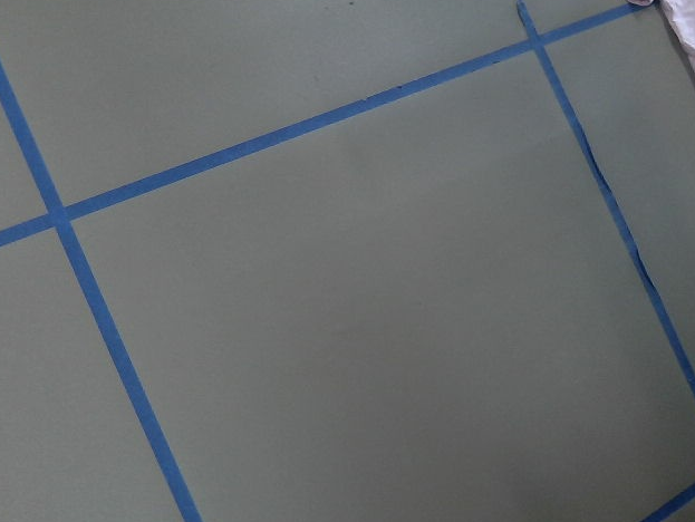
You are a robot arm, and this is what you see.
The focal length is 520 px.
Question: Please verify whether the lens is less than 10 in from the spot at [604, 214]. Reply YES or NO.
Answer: NO

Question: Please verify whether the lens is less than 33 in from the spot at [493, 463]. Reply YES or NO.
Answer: YES

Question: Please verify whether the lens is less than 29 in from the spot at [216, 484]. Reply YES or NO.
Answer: YES

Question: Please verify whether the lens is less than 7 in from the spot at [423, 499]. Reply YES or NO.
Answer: NO

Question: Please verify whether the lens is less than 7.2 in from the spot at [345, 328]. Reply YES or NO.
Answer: NO

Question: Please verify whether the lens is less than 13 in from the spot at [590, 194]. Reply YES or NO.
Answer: NO

